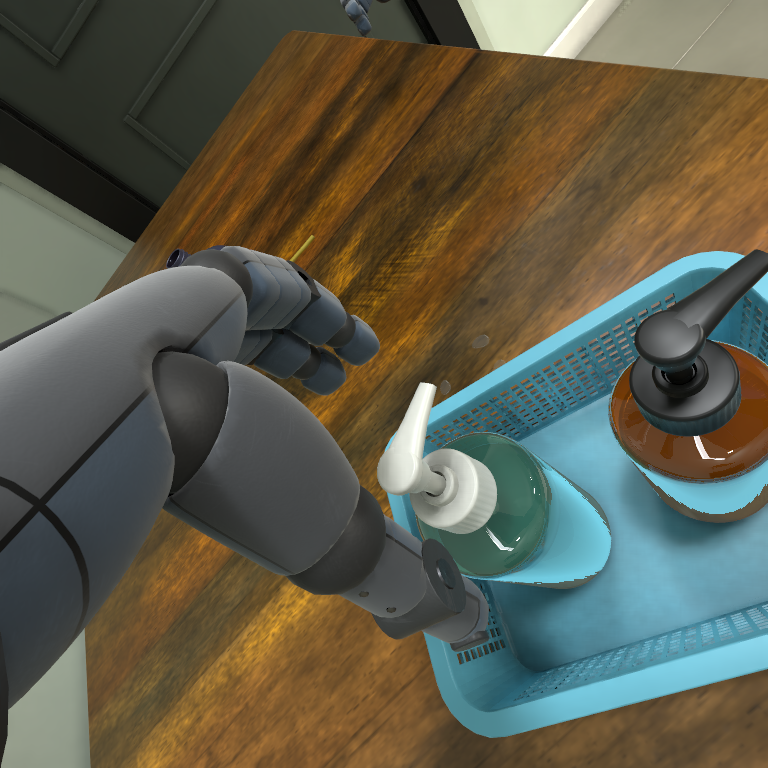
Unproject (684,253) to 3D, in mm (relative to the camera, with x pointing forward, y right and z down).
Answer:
(303, 201, -87)

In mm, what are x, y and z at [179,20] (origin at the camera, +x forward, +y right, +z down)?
(1012, -456, -810)

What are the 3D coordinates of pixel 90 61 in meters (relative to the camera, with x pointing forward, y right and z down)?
(0.979, -0.633, -0.696)

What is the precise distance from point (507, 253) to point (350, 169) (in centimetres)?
30.9

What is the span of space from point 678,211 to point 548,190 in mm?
109

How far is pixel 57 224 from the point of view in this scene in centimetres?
108.8

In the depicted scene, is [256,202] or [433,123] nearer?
[433,123]

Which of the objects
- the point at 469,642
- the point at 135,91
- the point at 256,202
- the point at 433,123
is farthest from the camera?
the point at 135,91

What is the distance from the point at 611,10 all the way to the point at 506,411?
1.824 metres

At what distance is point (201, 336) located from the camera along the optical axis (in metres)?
0.081

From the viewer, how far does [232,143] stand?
91.1 cm

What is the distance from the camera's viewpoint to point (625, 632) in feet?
0.807

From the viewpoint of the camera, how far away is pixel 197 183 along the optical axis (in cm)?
94.8

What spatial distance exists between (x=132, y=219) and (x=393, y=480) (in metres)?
1.264

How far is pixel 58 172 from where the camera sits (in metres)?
1.025

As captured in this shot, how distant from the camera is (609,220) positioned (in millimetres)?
346

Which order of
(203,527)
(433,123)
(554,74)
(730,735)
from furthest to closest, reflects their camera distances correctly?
(433,123), (554,74), (730,735), (203,527)

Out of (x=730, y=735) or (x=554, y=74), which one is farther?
(x=554, y=74)

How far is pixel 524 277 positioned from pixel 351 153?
1.203 ft

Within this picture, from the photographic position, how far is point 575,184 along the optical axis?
377mm

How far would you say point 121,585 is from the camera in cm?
55.9

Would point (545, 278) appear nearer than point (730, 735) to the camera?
No

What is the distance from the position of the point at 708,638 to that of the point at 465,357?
0.779ft
